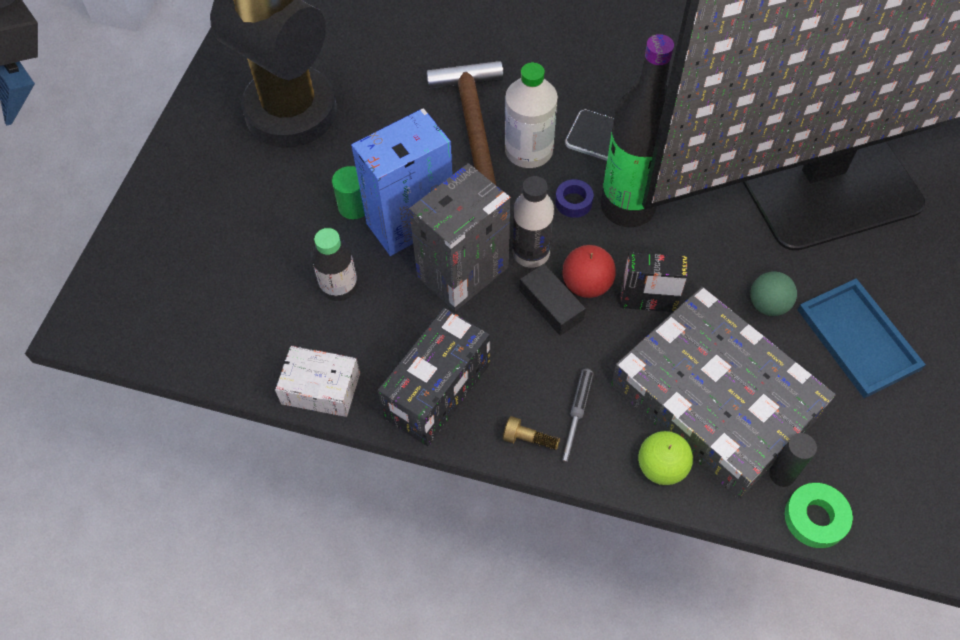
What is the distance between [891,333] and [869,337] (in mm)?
27

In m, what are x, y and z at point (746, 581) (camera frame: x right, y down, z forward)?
(0.491, 0.482, 1.829)

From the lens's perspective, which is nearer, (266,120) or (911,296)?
(911,296)

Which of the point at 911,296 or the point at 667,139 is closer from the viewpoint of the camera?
the point at 667,139

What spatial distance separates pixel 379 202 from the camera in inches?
48.52

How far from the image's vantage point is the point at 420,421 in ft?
3.73

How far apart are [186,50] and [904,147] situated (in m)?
1.78

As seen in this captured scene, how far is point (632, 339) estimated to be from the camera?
1.26 m

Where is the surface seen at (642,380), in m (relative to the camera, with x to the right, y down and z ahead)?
(0.191, 0.071, 1.168)

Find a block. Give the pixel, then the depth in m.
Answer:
(552, 299), 1.258 m

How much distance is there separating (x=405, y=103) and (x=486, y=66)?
0.13 m

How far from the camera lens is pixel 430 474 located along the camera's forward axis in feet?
6.36

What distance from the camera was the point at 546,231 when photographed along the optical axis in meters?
1.25

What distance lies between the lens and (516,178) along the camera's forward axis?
4.563 ft

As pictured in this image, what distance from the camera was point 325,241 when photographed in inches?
47.68

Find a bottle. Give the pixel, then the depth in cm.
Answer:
(532, 223), 123.0 cm

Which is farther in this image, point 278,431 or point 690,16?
point 278,431

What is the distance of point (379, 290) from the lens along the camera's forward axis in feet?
4.28

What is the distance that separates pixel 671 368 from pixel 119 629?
1191 millimetres
